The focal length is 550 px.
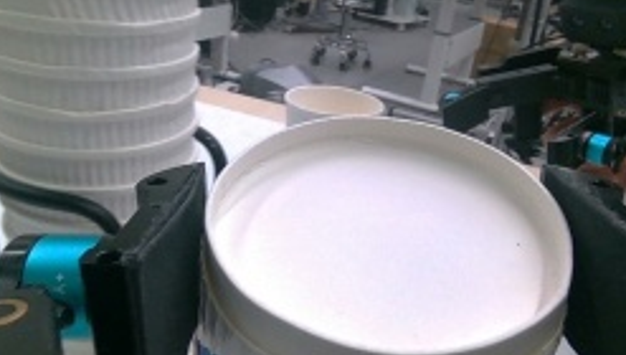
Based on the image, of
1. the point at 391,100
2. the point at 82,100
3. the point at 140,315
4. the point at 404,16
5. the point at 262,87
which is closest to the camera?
the point at 140,315

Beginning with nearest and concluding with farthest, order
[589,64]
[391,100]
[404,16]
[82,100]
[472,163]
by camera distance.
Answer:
[472,163] → [82,100] → [589,64] → [391,100] → [404,16]

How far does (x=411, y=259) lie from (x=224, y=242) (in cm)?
3.0

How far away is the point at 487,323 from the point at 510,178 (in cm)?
3.4

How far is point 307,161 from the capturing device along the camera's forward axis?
107 millimetres

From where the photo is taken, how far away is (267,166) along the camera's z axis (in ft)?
0.337

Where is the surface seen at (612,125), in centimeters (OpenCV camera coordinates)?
(15.3, -2.7, 27.9)

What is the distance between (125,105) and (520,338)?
0.155 metres

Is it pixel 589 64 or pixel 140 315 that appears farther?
pixel 589 64

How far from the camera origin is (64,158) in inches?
7.45

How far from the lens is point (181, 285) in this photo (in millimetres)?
86

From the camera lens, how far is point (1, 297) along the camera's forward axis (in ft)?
0.233

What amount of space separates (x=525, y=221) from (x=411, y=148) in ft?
0.099

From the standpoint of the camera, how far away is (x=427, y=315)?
0.253 feet

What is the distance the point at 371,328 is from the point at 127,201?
0.487ft

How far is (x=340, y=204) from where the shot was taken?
0.318ft

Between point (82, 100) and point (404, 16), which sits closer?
point (82, 100)

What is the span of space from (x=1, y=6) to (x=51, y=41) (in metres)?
0.019

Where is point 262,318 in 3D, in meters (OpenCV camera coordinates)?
(-0.007, 0.019, 0.072)

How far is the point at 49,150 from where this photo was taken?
18.9 centimetres

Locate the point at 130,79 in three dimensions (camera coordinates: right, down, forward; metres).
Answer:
(-0.061, -0.033, 0.187)

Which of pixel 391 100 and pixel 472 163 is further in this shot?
pixel 391 100

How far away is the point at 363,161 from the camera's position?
0.110 metres
